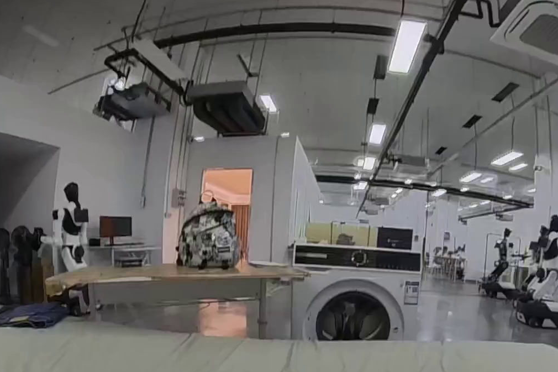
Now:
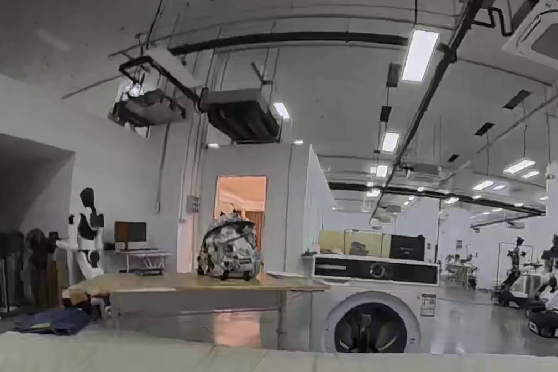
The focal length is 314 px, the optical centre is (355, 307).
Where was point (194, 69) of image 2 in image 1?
[180, 62]
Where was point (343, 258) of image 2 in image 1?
[324, 246]
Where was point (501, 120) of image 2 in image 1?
[489, 113]
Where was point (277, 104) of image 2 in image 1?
[263, 96]
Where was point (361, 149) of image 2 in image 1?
[347, 141]
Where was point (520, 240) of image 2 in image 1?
[508, 231]
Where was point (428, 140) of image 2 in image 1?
[416, 133]
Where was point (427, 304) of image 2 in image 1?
[410, 292]
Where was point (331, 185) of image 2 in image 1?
[318, 178]
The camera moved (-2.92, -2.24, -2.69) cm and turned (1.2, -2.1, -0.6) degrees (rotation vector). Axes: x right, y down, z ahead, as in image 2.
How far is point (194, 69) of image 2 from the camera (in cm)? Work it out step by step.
Same point in image 1: (180, 62)
Lens distortion: too large to triangulate
Estimated depth ~ 445.1 cm
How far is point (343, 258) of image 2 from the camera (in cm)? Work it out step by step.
Same point in image 1: (324, 246)
Lens distortion: small
With the camera's turn undone = (324, 246) rotated by (-1.2, 2.1, 0.6) degrees = (336, 253)
Shift in x = 336 - 343 = -7 px, too small to triangulate
Estimated depth ~ 141.9 cm
